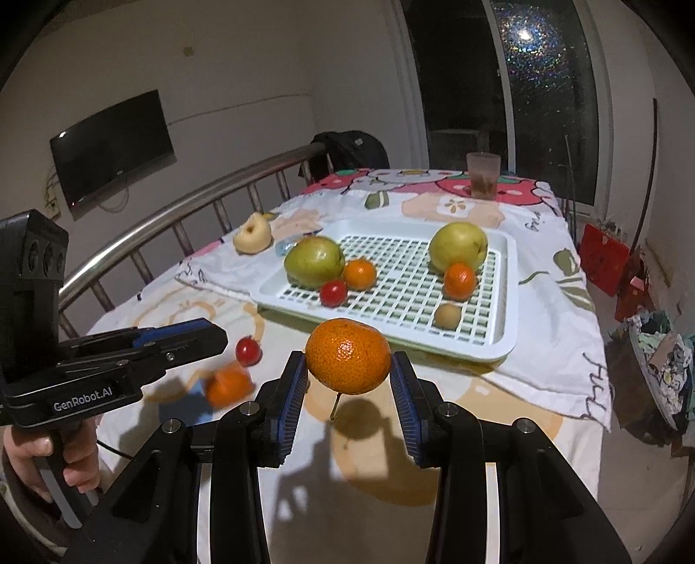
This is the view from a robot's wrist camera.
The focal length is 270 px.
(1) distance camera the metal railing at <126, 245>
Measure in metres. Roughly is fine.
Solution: 0.49
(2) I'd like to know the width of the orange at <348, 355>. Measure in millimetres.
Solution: 38
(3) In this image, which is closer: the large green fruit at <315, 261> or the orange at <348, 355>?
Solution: orange
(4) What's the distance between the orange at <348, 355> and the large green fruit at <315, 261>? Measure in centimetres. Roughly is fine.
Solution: 23
